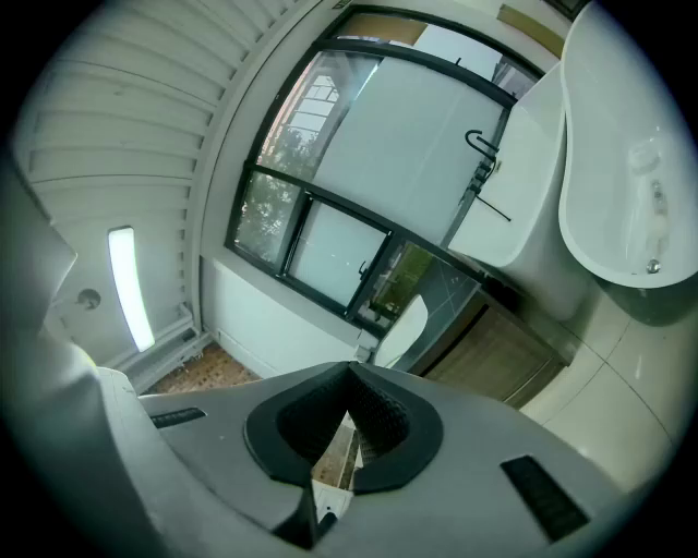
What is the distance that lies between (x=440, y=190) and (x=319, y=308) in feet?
6.556

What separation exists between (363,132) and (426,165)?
81.9cm

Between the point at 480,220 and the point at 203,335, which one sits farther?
the point at 203,335

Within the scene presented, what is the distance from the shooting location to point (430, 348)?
1.980 feet

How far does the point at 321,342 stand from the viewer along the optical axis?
1.844 m

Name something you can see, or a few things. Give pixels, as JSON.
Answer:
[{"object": "sink", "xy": [406, 326]}]

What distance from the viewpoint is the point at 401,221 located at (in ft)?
5.708

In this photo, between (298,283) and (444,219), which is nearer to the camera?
(444,219)

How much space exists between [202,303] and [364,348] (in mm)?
3088

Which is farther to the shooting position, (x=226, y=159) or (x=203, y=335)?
(x=203, y=335)

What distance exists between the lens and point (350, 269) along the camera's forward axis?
2.028 m

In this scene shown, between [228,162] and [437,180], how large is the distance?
2.647 meters

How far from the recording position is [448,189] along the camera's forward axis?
1514 millimetres

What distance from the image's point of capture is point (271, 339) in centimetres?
210.1

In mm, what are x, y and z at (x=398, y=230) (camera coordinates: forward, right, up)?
(1692, 544, 512)

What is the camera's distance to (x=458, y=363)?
1.949 feet

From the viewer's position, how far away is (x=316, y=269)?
2.131m

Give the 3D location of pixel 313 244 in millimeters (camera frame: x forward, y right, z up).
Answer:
(2056, -439, 427)
